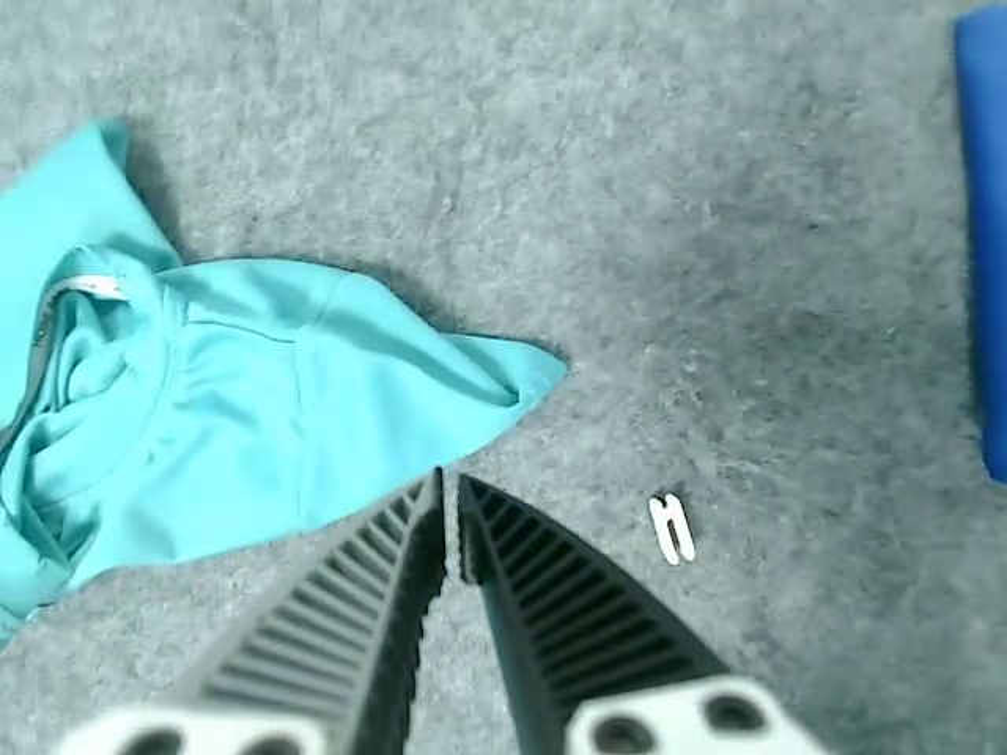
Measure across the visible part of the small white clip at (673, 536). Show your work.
True size ≈ 2.0 cm
Endpoints: (663, 497), (680, 560)
Size in the image = √((680 - 663)² + (560 - 497)²) = 65 px
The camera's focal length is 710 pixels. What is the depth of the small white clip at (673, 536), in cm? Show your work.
Depth = focal length · true size / size in the image = 710 · 2.0 / 65 = 21.8 cm
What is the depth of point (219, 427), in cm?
23.3
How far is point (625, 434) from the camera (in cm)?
22.6
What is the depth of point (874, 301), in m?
0.218
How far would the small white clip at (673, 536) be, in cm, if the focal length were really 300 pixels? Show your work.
Depth = focal length · true size / size in the image = 300 · 2.0 / 65 = 9.2 cm
